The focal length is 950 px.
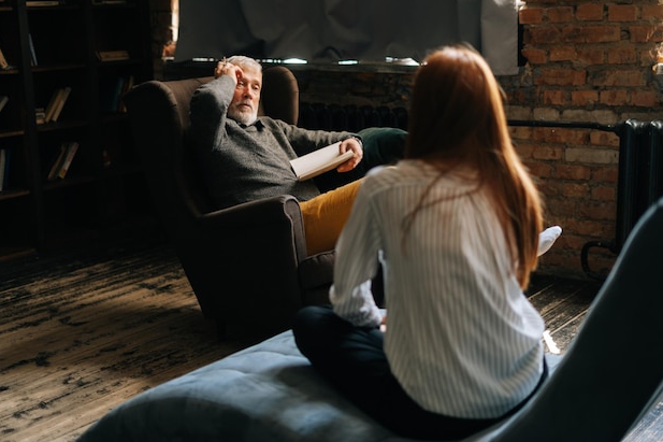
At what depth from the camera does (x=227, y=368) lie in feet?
7.41

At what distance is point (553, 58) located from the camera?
428 cm

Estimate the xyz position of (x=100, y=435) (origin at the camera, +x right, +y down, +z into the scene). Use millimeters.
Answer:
(-554, 513, 2275)

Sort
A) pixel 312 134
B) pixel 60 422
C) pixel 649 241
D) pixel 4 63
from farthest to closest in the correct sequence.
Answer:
1. pixel 4 63
2. pixel 312 134
3. pixel 60 422
4. pixel 649 241

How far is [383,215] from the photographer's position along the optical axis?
5.83ft

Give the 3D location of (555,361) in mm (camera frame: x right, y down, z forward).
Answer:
(540, 340, 2294)

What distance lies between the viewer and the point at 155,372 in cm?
333

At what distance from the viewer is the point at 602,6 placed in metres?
4.12

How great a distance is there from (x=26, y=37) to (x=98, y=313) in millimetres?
1594

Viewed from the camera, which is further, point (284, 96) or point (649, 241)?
point (284, 96)

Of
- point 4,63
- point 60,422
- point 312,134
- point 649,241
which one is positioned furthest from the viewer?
point 4,63

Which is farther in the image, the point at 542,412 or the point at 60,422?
the point at 60,422

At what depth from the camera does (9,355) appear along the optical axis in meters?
3.54

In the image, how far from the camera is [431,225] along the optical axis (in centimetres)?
173

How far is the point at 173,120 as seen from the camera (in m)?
3.55

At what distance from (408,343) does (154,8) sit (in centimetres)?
421

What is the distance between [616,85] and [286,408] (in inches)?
107

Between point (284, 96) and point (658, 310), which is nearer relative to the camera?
point (658, 310)

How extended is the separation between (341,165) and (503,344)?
207 cm

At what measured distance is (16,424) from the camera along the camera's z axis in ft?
9.64

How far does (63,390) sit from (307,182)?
1.25 metres

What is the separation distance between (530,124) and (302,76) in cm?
146

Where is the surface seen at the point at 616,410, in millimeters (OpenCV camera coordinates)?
(523, 347, 1742)
